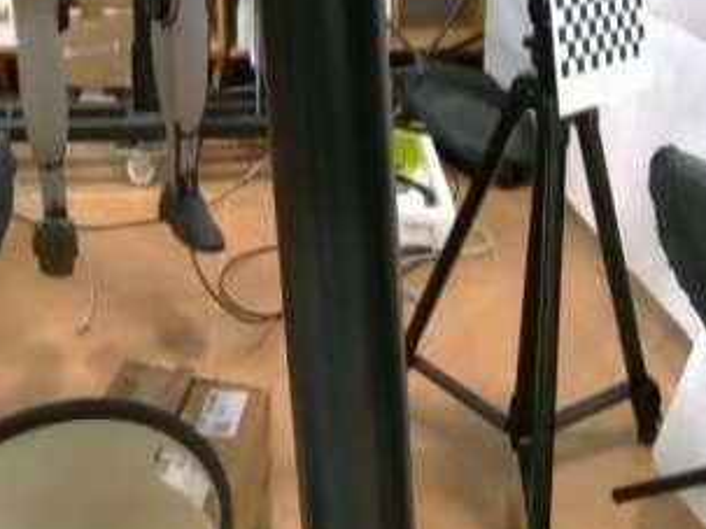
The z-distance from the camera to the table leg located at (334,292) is 0.29m.
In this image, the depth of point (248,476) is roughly 0.91m.
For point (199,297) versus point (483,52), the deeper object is point (483,52).
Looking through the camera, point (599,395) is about 1.24m away.
